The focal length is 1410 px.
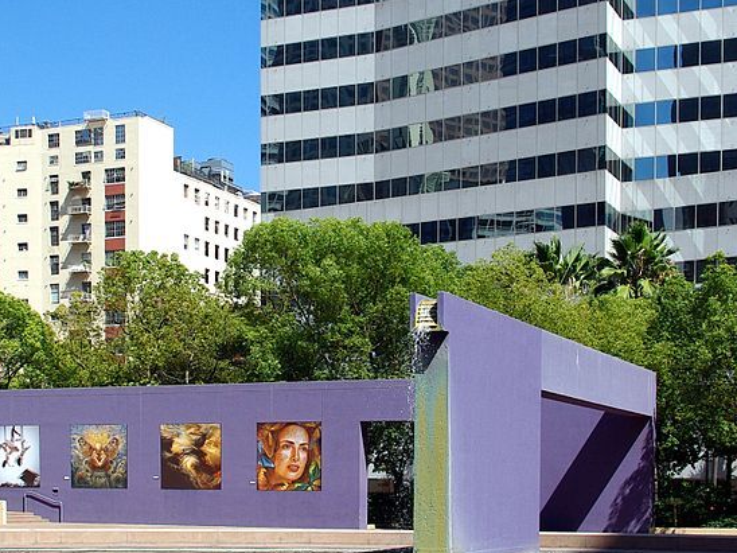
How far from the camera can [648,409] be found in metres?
41.4

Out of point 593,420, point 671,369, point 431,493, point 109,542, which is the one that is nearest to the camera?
point 431,493

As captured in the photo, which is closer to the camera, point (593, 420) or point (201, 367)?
point (593, 420)

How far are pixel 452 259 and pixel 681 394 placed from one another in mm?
26307

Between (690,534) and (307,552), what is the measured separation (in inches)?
376

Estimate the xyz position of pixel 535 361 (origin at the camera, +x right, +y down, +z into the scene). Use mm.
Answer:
(3688, 1852, 31730)

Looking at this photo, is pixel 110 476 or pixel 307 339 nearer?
pixel 110 476

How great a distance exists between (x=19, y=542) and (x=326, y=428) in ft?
36.3

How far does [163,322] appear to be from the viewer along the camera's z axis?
2932 inches

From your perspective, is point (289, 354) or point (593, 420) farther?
point (289, 354)

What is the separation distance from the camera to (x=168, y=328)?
73.2 m

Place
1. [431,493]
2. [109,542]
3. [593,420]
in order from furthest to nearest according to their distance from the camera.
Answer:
1. [593,420]
2. [109,542]
3. [431,493]

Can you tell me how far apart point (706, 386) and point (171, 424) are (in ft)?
58.7

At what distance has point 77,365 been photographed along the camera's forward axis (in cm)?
7561

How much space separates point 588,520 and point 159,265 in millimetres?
40248

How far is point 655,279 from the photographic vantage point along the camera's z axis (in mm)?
75709

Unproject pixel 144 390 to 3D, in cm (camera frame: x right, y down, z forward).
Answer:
(-714, 362, 4503)

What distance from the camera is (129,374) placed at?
73.7 meters

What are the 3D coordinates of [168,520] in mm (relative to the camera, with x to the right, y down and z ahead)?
(-6260, 7574, 44566)

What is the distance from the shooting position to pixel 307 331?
6703 centimetres

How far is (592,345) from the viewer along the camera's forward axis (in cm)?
5616

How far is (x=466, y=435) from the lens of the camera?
28.1m

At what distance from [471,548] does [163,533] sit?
959 centimetres
